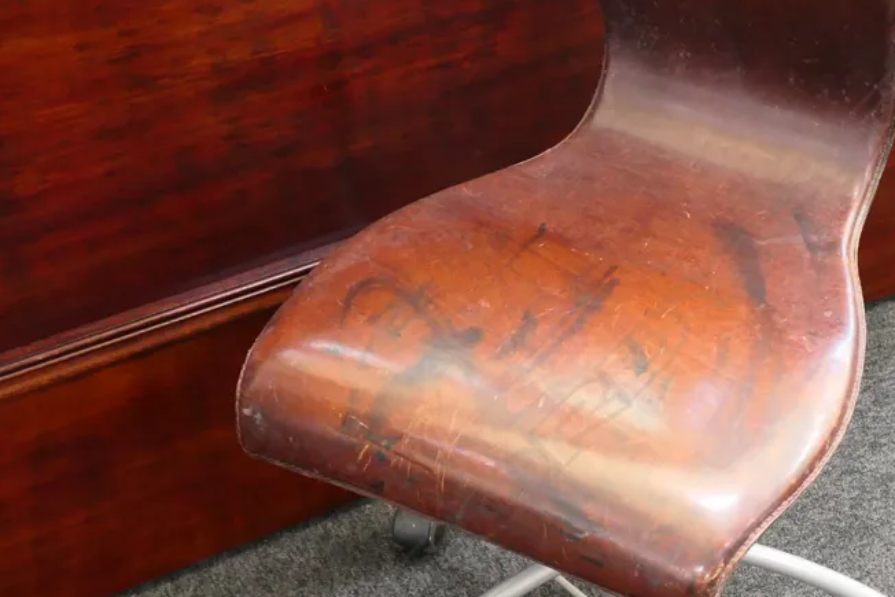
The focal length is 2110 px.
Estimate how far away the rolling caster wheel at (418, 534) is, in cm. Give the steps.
Edges: (390, 534), (446, 534)
Physical size ≈ 5.4 cm
Apparent size = 446 - 390 = 56 px
Depth = focal length * physical size / apparent size = 2110 * 5.4 / 56 = 203.5 cm
